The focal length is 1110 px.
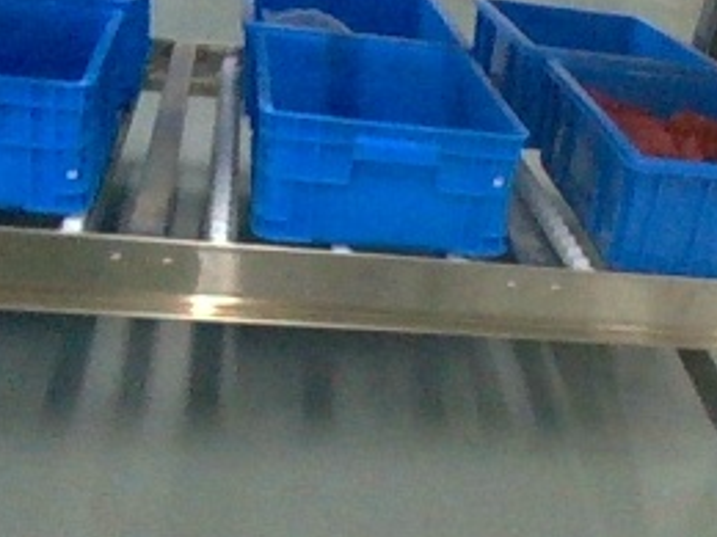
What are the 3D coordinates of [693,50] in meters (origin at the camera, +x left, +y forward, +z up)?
(-0.578, 1.869, 0.378)

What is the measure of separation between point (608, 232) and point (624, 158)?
0.109 meters

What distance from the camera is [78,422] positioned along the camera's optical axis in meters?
1.553

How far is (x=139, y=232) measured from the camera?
1.303 metres

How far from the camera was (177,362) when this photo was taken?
1.692 metres

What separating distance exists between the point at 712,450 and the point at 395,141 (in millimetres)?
767

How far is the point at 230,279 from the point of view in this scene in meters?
1.301

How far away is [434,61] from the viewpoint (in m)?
1.664

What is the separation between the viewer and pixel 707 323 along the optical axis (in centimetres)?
139.7

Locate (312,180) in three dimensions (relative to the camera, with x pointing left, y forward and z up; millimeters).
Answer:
(49, 1296, 102)

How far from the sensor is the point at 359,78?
1.666 m

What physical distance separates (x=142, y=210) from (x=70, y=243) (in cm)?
11.3

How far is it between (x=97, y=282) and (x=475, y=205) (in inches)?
17.59

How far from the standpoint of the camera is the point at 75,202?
1351 millimetres

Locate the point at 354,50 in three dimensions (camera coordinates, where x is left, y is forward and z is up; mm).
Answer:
(2, 1648, 320)

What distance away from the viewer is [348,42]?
1.643 metres
